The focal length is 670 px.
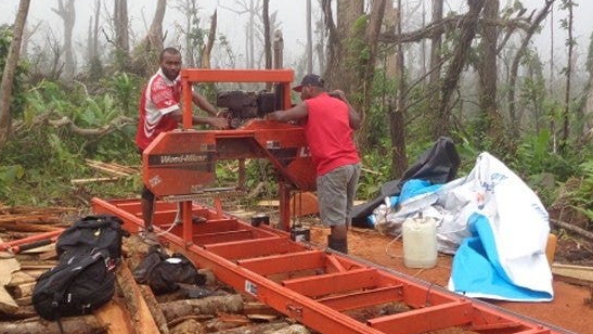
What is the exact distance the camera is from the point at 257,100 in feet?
19.9

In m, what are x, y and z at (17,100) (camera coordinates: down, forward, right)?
(-1.03, 10.14, -4.30)

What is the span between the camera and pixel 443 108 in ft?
38.9

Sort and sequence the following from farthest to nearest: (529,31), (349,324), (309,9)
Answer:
(309,9) → (529,31) → (349,324)

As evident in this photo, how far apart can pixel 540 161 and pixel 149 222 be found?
6574 mm

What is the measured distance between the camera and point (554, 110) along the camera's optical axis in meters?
11.6

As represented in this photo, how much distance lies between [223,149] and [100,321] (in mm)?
1832

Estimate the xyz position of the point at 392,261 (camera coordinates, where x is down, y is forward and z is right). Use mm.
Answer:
(1009, 7250, 1026)

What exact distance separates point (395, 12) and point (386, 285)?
15022 millimetres

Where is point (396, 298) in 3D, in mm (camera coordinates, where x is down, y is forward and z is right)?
(956, 4958, 723)

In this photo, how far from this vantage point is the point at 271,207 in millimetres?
9802

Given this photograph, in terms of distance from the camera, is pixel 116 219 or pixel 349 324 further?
pixel 116 219

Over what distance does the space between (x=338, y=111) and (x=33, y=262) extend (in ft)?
10.7

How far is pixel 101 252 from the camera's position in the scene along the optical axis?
5.01 m

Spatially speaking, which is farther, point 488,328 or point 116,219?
point 116,219

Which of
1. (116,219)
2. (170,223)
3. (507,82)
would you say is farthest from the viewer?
(507,82)

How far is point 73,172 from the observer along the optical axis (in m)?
11.0

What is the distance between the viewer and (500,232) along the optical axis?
20.4 feet

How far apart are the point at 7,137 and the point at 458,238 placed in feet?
21.6

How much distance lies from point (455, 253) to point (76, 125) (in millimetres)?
8338

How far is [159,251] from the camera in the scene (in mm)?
5842

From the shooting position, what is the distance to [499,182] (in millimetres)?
6660

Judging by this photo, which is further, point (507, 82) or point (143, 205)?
point (507, 82)
